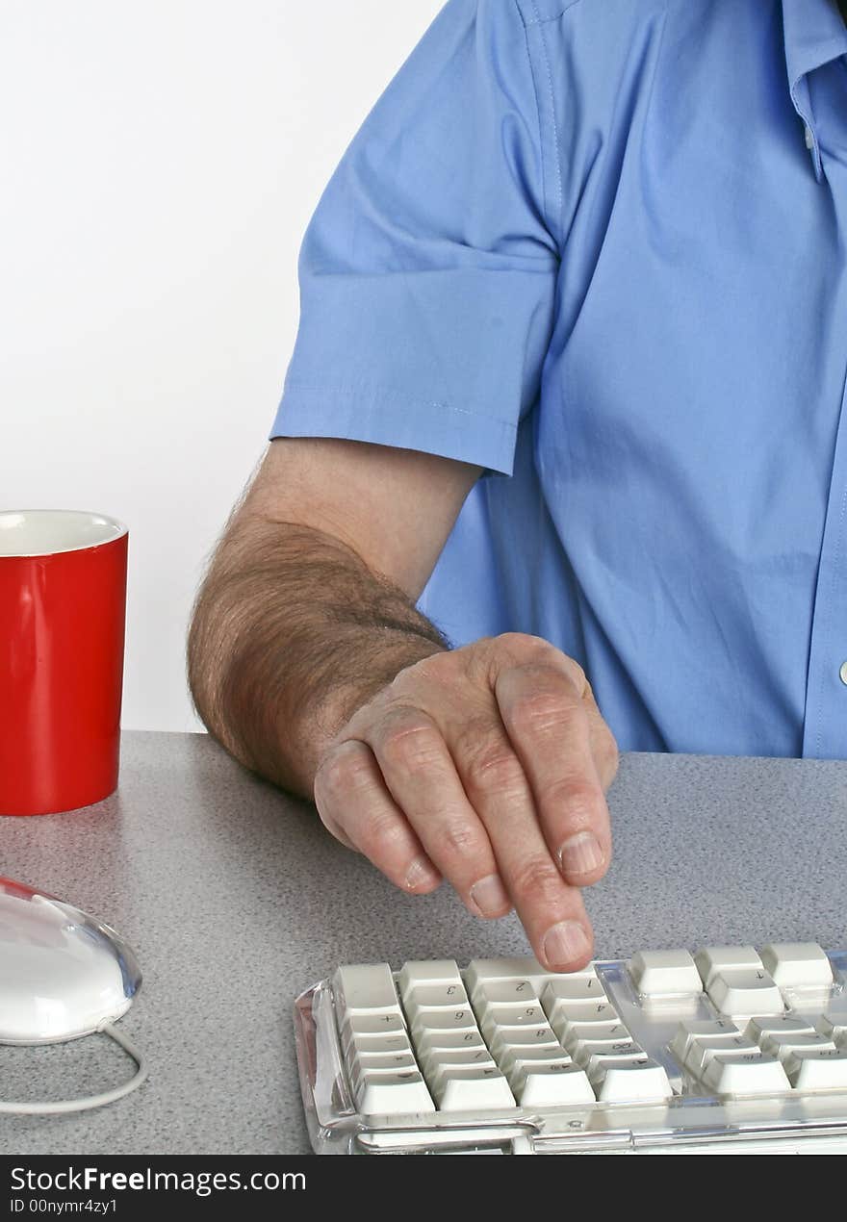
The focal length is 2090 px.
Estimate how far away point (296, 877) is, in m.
0.586
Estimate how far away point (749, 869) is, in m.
0.596
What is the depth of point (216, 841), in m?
0.608
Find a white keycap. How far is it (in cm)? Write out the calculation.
Position in the image: (746, 1076)
Endpoints: (703, 1074), (786, 1077)
Size in the image = √((786 - 703)² + (1077 - 1074)²) = 83 px
Real size ≈ 1.8 cm
Distance from the camera = focal length · real size / size in the image = 2090 · 1.8 / 83 = 45.3 cm
